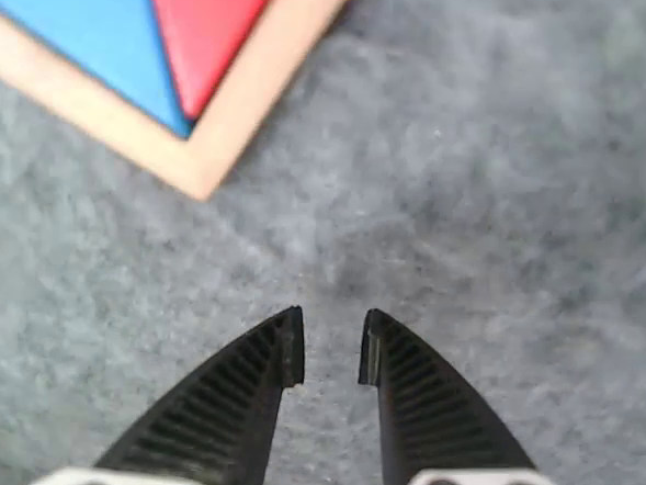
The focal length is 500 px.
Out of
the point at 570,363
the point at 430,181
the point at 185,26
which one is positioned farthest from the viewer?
the point at 570,363

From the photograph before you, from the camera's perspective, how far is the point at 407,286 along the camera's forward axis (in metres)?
0.126

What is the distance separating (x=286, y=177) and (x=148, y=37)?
0.039 metres

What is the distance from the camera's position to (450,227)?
118 mm

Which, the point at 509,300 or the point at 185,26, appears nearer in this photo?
the point at 185,26

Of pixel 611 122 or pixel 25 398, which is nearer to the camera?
pixel 611 122

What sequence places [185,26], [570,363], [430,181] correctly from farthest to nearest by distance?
[570,363], [430,181], [185,26]

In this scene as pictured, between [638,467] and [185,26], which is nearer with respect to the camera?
[185,26]

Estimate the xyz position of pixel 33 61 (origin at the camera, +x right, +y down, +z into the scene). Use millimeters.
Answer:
(-56, -35, 98)

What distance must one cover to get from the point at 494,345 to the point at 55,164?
0.117 m

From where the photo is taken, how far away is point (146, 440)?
8.3cm

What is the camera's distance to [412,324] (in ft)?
0.431

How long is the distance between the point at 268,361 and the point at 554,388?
3.33 inches

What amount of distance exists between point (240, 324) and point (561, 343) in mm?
85

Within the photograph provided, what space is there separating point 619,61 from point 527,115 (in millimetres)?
20

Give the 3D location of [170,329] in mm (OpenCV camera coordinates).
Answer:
(-41, 24, 136)

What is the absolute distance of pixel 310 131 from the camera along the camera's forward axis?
4.30 inches

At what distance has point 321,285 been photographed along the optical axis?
5.01 inches

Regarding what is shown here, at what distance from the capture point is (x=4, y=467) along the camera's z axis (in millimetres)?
163

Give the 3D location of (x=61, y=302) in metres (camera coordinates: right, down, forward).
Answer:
(-0.069, 0.016, 0.133)

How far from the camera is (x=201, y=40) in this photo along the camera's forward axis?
0.091m

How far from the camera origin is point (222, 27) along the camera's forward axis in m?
0.090

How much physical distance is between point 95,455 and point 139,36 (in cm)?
13.0
